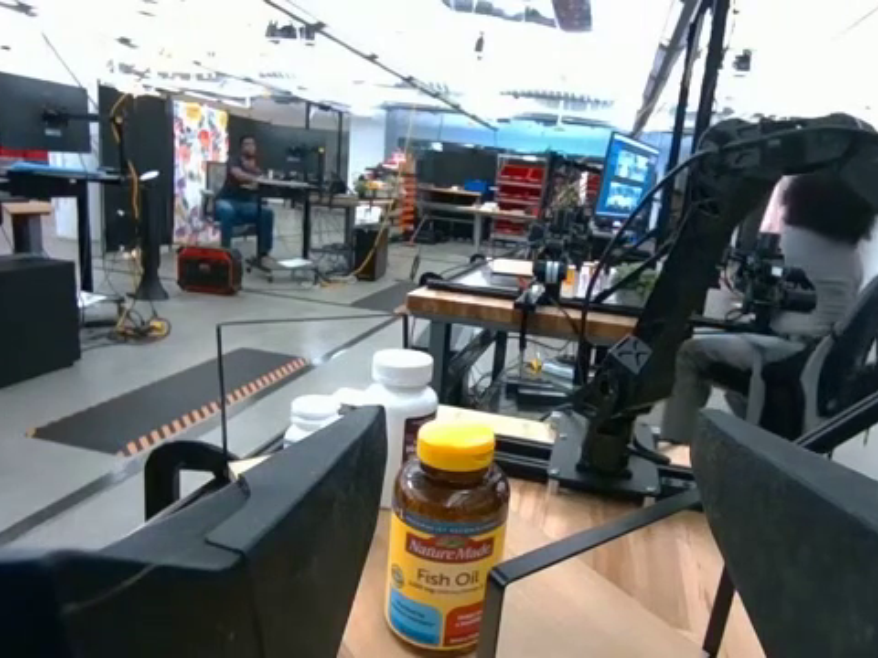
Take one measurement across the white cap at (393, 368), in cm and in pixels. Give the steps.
Real size ≈ 5.0 cm
Edge pixels: (372, 368), (430, 368)
Apparent size = 430 - 372 = 58 px
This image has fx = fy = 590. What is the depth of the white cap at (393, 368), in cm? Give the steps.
Depth = focal length · real size / apparent size = 590 · 5.0 / 58 = 50.9 cm
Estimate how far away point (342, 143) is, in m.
5.389
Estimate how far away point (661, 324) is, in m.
0.591
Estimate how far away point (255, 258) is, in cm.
541.8
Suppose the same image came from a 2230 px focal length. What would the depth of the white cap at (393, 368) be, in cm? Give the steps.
Depth = focal length · real size / apparent size = 2230 · 5.0 / 58 = 192.2 cm
